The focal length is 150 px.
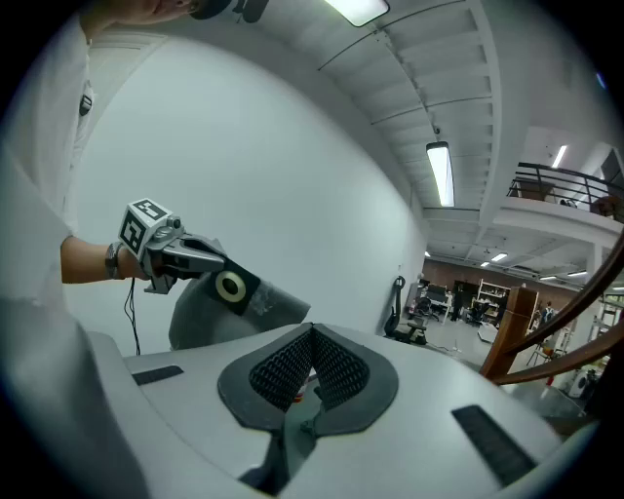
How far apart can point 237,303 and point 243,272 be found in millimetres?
57

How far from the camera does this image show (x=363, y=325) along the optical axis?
1535mm

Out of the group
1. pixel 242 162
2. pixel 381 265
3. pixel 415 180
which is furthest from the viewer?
pixel 415 180

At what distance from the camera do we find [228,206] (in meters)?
0.590

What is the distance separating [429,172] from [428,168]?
0.378 ft

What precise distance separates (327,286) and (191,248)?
3.090 feet

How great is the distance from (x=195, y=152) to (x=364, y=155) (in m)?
1.213

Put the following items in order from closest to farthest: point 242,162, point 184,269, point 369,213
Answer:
point 184,269, point 242,162, point 369,213

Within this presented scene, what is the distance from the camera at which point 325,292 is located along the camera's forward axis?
1048 millimetres

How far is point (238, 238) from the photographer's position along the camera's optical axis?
25.17 inches

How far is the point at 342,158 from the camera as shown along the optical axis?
0.953 meters

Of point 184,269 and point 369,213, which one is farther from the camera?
point 369,213

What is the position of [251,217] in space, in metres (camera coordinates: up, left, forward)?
(0.157, 0.294, 0.662)

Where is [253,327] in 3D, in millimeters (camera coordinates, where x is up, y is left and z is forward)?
(-136, 103, 230)

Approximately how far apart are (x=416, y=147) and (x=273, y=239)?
1.759 metres

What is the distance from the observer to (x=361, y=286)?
1.348 meters

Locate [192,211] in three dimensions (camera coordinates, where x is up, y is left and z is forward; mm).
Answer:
(165, 499, 499)

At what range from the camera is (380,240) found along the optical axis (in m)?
1.453

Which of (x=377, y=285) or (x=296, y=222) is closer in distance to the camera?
(x=296, y=222)

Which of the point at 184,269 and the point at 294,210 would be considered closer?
the point at 184,269

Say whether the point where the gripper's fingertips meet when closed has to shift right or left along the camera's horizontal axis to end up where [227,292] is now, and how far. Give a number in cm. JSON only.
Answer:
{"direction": "left", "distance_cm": 13.6}

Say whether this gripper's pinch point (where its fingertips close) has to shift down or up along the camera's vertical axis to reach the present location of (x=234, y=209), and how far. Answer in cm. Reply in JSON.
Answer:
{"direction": "up", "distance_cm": 24.2}

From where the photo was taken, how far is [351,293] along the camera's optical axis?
126.3cm

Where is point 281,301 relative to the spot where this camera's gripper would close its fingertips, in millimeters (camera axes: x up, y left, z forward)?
(-32, 45, 126)

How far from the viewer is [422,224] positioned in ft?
8.447

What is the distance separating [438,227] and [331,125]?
394.9 cm

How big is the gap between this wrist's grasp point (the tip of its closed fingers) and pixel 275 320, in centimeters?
15.2
